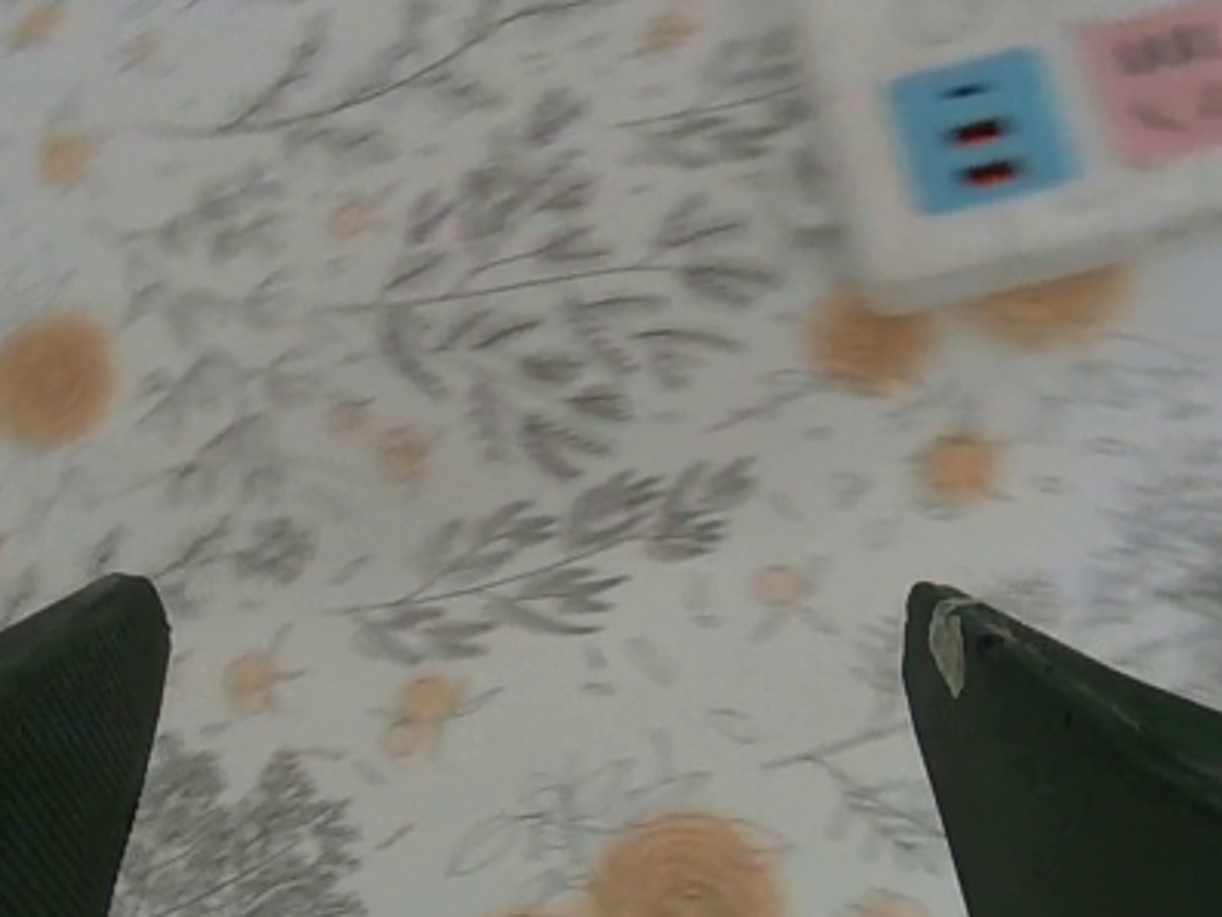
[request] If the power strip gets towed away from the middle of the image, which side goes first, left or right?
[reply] right
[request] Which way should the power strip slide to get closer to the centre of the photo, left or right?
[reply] left
